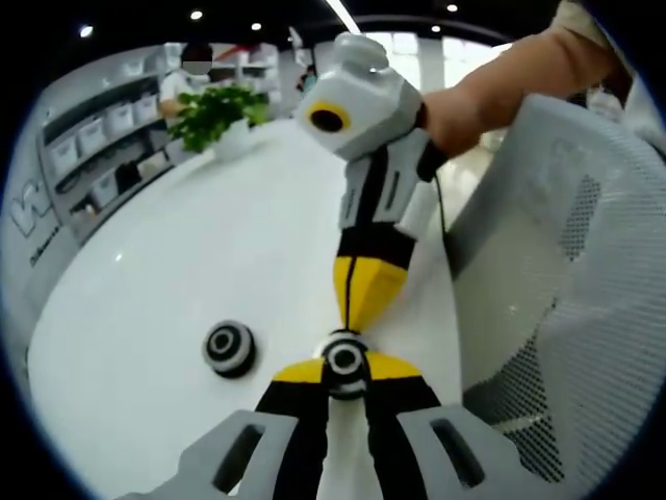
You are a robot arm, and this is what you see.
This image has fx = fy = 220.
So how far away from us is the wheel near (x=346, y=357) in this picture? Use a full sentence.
The range from the camera to the wheel near (x=346, y=357) is 12.5 cm.

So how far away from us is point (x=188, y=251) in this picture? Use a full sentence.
The range from the camera to point (x=188, y=251) is 26.2 cm.

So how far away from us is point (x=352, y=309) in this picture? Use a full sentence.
The range from the camera to point (x=352, y=309) is 13.0 cm.

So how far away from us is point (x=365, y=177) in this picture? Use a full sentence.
The range from the camera to point (x=365, y=177) is 15.5 cm.

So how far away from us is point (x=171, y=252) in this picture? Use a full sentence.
The range from the camera to point (x=171, y=252) is 26.8 cm.

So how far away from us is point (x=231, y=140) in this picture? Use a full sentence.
The range from the camera to point (x=231, y=140) is 60.3 cm.

